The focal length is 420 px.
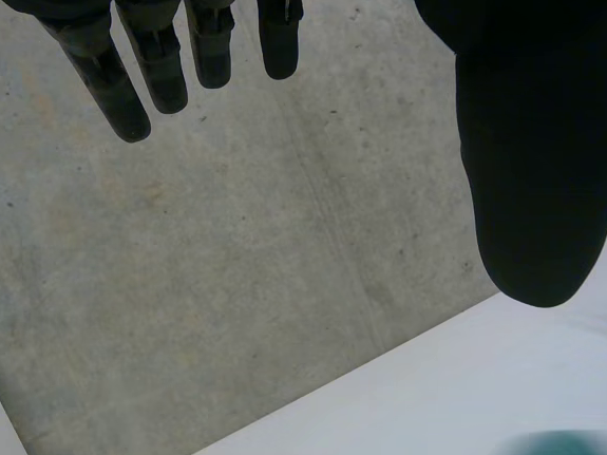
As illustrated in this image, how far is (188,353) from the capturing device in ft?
2.168

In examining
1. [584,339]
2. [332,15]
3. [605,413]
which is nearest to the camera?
[605,413]

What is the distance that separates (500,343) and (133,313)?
565mm

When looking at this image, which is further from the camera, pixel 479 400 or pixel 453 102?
pixel 453 102

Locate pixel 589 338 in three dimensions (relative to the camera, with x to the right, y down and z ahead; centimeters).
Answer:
(38.2, 14.8, 55.6)

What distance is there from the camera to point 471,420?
0.494m

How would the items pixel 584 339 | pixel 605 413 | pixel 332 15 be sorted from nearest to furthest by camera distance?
pixel 605 413 < pixel 584 339 < pixel 332 15

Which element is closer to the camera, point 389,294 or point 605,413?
point 605,413

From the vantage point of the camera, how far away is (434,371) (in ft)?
2.049

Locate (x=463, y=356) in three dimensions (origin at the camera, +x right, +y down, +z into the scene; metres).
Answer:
(0.245, 0.197, 0.634)

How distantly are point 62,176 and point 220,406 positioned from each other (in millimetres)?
439

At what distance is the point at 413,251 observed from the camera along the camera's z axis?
756 mm

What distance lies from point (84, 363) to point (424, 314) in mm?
578

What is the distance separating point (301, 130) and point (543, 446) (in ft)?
1.765

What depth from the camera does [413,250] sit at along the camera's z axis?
75.6 centimetres

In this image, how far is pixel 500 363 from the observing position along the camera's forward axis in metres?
0.577

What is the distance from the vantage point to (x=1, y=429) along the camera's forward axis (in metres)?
0.561

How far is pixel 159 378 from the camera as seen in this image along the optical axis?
0.650 meters

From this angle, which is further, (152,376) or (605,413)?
(152,376)

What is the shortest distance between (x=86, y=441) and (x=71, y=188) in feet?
1.286

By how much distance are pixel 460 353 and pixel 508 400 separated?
142mm

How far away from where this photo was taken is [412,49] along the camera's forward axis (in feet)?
2.460

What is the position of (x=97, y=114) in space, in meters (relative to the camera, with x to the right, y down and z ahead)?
(-0.314, -0.172, 0.622)
